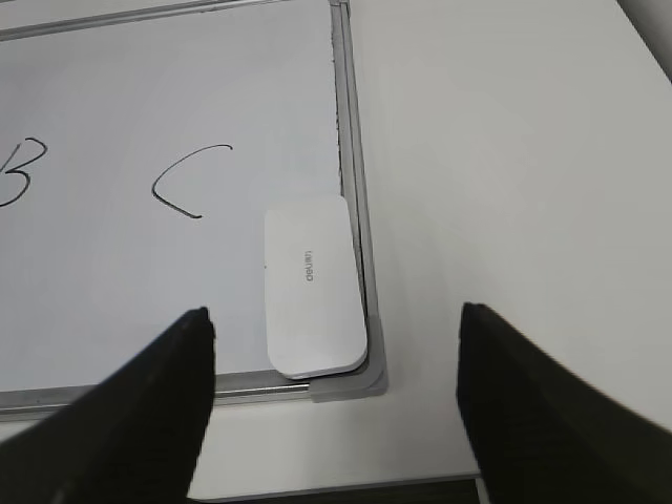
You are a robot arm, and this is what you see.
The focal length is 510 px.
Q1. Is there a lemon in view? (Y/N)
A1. N.

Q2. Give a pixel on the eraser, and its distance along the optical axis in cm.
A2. (312, 285), 33.9 cm

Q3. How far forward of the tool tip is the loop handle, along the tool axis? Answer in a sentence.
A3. There isn't a loop handle in this view.

